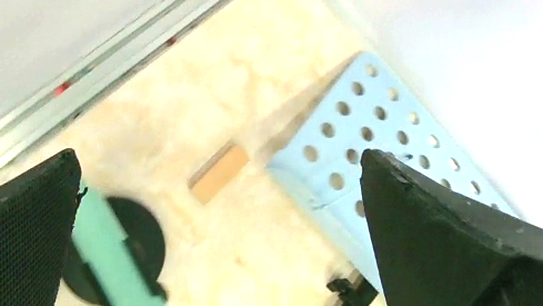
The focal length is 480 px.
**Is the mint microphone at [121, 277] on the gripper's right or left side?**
I'm going with left.

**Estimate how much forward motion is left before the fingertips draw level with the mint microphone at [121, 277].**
It's 3.1 cm.

